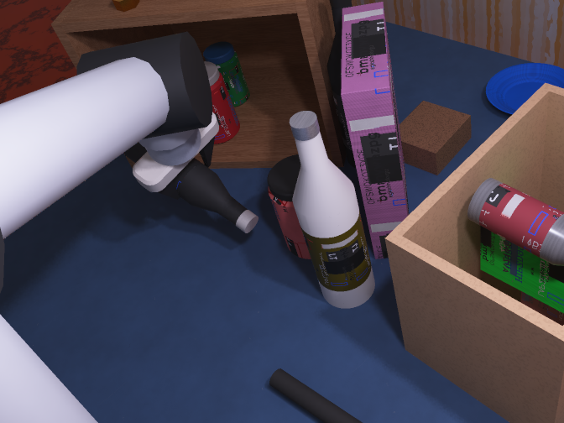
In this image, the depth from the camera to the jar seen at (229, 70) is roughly 1143 mm.
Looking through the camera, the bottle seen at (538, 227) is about 611 mm away.
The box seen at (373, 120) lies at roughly 703 mm from the camera.
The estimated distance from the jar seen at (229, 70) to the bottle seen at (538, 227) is 697 mm.
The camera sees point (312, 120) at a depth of 651 mm.
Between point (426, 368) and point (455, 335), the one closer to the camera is point (455, 335).
